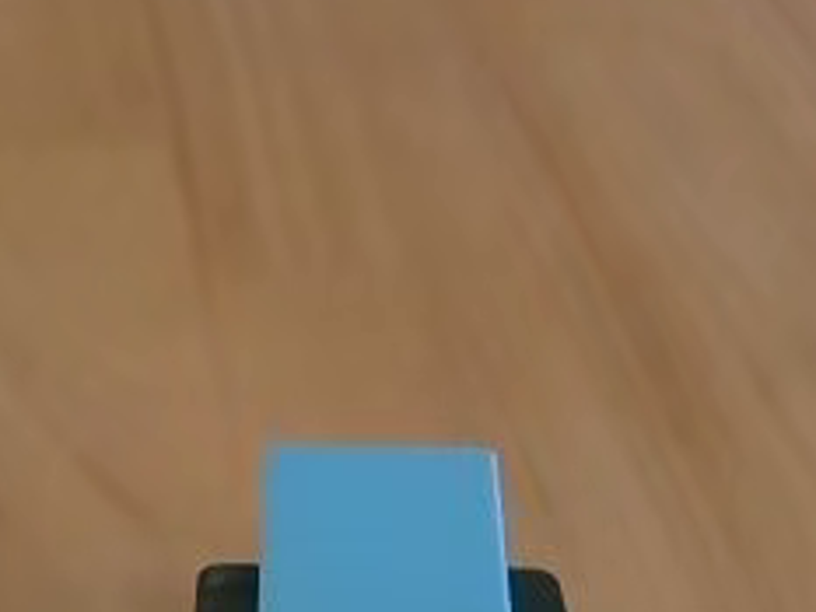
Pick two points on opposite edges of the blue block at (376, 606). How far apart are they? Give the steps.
Physical size ~ 2.7 cm
Endpoints: (260, 606), (509, 606)
Size in pixels = 509 - 260 = 249 px
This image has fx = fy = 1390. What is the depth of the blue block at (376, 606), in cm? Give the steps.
Depth = focal length * physical size / size in pixels = 1390 * 2.7 / 249 = 15.1 cm
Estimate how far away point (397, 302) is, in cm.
28.3
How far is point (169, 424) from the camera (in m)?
0.25
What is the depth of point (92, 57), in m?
0.33
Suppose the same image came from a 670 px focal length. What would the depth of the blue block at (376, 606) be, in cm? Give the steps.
Depth = focal length * physical size / size in pixels = 670 * 2.7 / 249 = 7.3 cm
